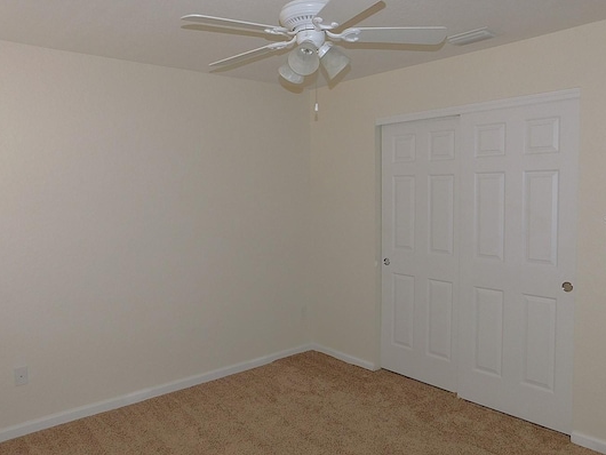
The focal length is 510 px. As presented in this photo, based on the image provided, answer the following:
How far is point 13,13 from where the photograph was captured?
2.53m

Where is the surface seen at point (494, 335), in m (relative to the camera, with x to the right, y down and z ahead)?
(1.31, 0.74, 3.58)

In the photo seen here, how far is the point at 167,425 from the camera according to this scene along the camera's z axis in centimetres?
336

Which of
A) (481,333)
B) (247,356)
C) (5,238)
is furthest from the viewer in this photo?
(247,356)

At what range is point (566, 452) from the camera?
3.06 metres

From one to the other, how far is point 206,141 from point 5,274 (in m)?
1.72

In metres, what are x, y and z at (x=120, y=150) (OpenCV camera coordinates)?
(-1.29, -0.54, 3.55)

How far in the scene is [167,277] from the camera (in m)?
3.86

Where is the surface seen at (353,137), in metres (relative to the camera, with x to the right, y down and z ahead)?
(0.43, -0.77, 4.37)

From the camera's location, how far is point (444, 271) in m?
3.92

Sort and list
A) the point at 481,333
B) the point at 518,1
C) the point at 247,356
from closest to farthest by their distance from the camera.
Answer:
the point at 518,1, the point at 481,333, the point at 247,356

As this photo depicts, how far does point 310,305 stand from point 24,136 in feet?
9.29

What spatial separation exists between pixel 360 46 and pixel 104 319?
2534mm

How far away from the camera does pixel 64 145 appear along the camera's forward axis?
10.8 ft

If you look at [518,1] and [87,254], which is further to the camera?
[87,254]

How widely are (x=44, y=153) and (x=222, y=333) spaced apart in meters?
1.95

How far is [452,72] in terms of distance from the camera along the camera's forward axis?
3.66 m

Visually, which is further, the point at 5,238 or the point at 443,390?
the point at 443,390

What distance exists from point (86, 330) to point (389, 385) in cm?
229

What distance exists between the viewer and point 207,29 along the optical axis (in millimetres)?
2772

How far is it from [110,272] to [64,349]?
1.91 ft

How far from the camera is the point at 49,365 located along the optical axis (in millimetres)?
3317

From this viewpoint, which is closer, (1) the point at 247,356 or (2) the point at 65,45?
(2) the point at 65,45
